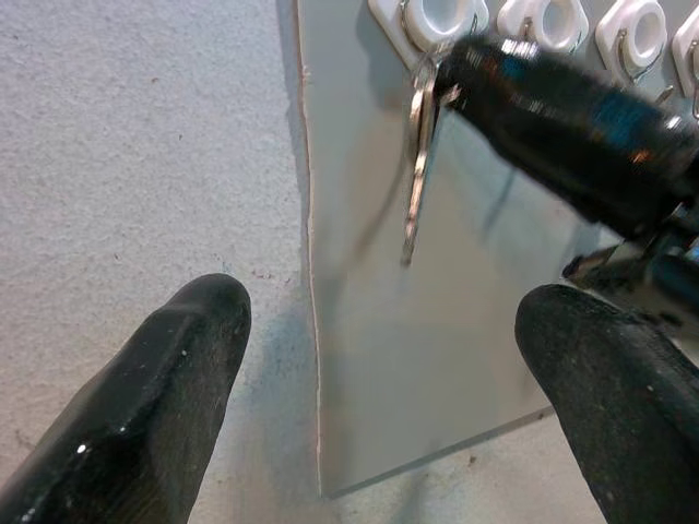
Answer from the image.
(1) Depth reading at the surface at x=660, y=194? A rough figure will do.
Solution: 110 millimeters
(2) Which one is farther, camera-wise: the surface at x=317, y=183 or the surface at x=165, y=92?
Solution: the surface at x=317, y=183
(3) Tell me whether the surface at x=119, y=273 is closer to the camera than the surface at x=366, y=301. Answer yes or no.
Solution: yes
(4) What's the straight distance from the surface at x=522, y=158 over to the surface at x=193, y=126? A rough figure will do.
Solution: 100 millimeters
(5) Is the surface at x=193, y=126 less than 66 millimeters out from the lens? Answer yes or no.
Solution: no
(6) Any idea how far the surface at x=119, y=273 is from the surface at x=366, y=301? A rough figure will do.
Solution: 87 millimeters
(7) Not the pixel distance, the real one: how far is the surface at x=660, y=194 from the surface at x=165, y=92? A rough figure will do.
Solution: 139 millimeters
